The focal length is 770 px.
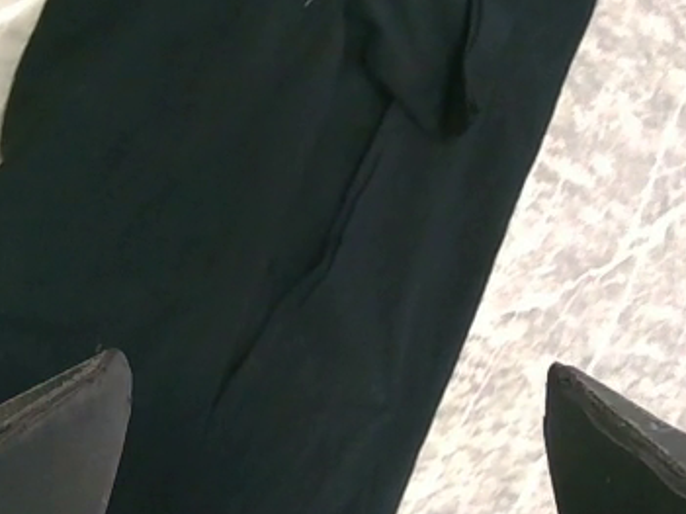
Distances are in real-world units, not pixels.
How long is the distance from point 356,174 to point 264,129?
0.171 feet

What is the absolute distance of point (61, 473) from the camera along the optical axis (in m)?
0.12

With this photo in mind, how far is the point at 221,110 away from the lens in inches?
12.80

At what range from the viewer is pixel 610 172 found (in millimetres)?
488

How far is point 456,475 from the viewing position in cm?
41.5

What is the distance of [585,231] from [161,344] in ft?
0.93

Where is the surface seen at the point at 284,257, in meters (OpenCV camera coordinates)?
(-0.026, 0.000, 0.343)

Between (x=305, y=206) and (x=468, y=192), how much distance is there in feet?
0.34

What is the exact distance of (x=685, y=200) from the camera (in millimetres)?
541

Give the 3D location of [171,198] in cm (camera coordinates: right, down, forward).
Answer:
(-6.9, -2.3, 31.1)

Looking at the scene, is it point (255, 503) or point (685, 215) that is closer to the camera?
point (255, 503)

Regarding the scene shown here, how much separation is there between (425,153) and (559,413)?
0.26 metres

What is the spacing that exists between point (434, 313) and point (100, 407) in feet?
0.91

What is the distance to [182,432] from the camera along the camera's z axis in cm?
31.7

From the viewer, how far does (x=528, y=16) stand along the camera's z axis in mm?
434

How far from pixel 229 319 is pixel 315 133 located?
0.09m

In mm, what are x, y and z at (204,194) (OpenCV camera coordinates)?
(-57, -26, 320)

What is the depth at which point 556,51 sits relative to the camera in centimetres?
44.8

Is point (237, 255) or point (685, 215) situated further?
point (685, 215)

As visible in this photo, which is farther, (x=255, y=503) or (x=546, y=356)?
(x=546, y=356)

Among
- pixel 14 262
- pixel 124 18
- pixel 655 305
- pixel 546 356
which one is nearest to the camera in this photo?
pixel 14 262

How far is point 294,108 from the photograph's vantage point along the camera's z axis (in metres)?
0.34

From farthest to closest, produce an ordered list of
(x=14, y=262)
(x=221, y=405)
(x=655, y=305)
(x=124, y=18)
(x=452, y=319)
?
(x=655, y=305) > (x=452, y=319) > (x=221, y=405) > (x=124, y=18) > (x=14, y=262)
